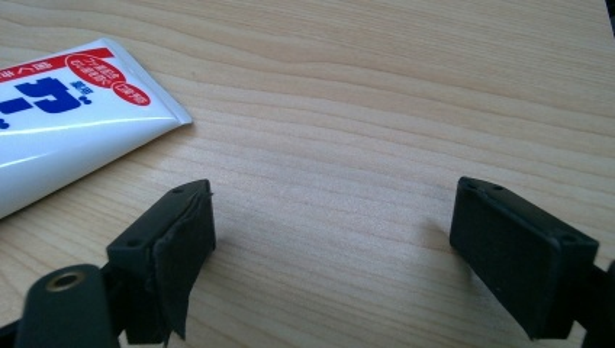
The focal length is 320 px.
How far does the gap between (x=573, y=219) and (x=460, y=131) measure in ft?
0.160

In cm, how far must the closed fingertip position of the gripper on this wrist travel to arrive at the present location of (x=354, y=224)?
1.4

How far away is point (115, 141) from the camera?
0.362 ft

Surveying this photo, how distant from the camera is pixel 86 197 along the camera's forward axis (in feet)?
0.366

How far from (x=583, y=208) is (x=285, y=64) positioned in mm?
129

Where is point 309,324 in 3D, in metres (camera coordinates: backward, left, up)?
(-0.093, -0.001, -0.045)

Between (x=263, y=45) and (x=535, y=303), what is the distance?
0.141 metres

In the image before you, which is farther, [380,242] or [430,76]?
[430,76]

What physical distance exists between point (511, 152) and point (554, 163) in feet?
0.053

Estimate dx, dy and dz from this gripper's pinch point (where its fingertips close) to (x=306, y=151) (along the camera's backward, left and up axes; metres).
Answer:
(-0.009, 0.009, 0.015)

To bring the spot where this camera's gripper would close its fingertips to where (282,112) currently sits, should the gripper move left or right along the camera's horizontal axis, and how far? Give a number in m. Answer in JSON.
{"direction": "left", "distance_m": 0.019}

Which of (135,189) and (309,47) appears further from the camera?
(309,47)

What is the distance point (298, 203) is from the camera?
0.365 ft

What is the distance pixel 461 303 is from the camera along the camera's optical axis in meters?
0.096

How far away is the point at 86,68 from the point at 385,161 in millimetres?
120

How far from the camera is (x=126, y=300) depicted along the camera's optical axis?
0.059 metres

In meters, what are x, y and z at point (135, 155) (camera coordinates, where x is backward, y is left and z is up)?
(-0.120, 0.066, 0.007)

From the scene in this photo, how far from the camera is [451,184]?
11.5 centimetres

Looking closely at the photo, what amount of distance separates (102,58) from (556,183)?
18.2 cm

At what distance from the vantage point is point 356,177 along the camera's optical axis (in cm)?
11.6

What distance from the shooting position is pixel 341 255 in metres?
0.103

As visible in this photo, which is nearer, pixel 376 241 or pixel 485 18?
pixel 376 241

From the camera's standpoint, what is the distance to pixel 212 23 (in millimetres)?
158

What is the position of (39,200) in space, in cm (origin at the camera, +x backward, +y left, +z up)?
(-11.1, 9.5, -1.0)

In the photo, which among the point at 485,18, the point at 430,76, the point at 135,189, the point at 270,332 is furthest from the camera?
the point at 485,18

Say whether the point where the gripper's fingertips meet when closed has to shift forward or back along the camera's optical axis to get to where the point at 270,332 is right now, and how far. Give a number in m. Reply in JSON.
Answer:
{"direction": "back", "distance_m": 0.021}

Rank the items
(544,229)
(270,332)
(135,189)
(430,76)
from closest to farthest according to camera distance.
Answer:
(544,229) < (270,332) < (135,189) < (430,76)
